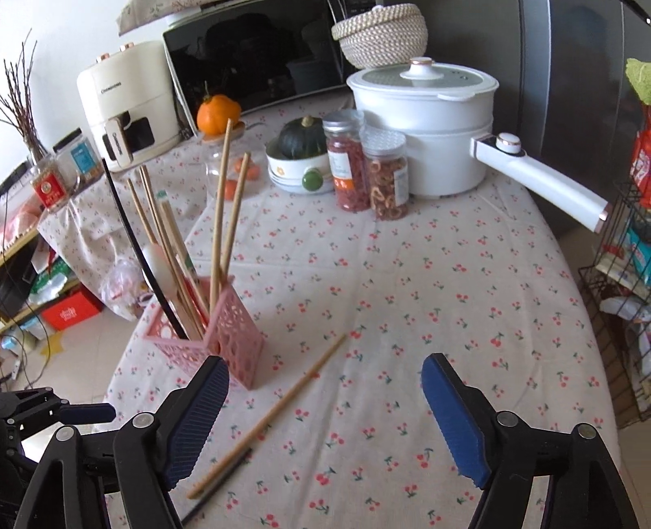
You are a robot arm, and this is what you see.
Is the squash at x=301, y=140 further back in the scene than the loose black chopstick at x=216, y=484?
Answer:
Yes
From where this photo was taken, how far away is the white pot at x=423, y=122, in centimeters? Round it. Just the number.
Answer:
34
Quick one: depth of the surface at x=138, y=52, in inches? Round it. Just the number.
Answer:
17
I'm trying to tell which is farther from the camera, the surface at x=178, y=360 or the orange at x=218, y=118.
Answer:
orange at x=218, y=118
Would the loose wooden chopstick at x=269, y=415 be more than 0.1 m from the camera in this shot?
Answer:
Yes
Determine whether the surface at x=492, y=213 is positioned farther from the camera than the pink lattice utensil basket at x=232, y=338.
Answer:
Yes
